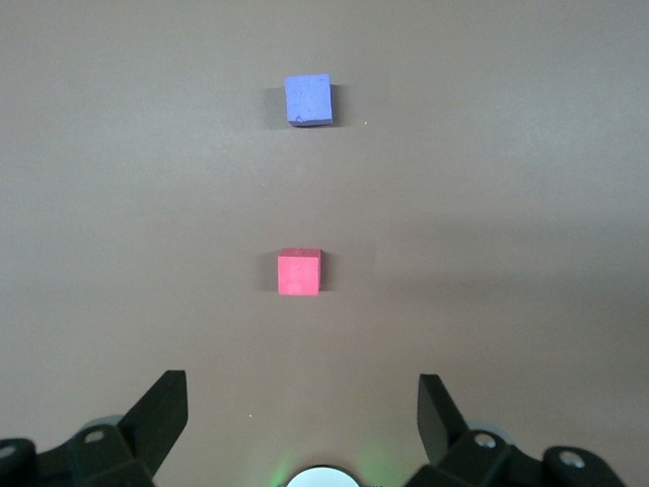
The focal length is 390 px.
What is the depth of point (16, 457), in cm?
9.4
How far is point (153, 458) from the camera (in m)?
0.126
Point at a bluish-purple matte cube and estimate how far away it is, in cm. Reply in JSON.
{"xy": [308, 100], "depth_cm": 53.6}
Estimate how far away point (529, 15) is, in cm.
55.9
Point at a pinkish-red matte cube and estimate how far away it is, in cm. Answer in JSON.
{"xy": [300, 272], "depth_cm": 58.0}
